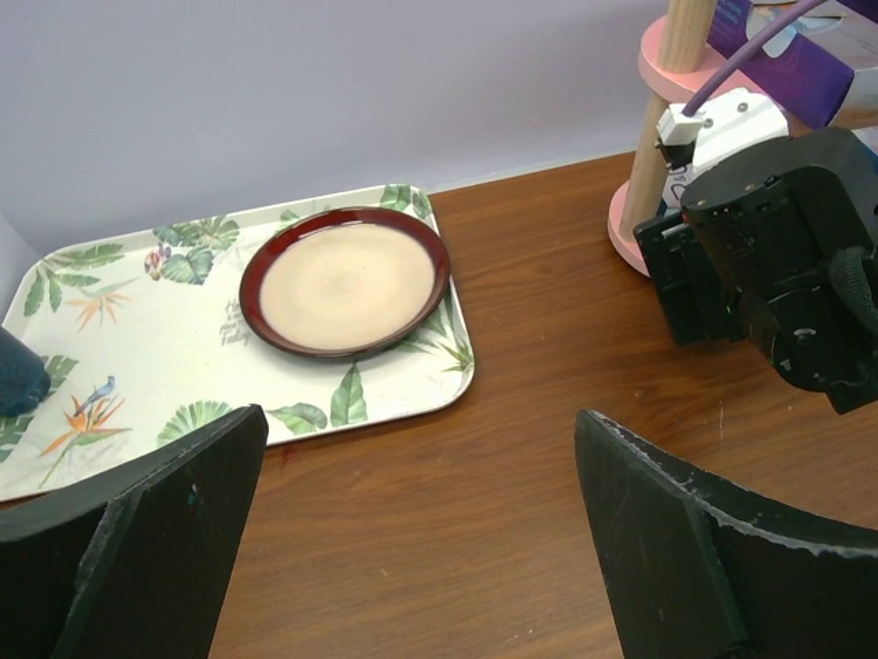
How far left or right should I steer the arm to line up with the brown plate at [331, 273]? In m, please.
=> left: 0.106 metres
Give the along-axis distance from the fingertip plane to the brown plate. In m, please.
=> 0.321 metres
